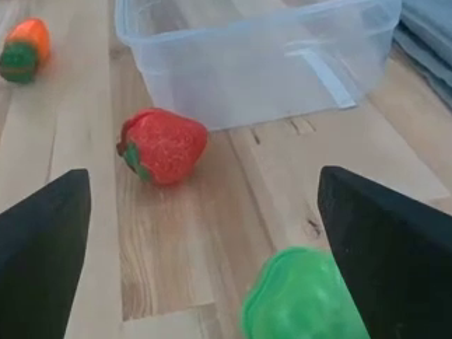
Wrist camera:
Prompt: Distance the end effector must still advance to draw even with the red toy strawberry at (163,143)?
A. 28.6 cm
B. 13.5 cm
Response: B

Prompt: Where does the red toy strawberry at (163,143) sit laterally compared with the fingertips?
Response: 1.1 cm left

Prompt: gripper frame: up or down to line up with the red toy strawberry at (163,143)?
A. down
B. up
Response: A

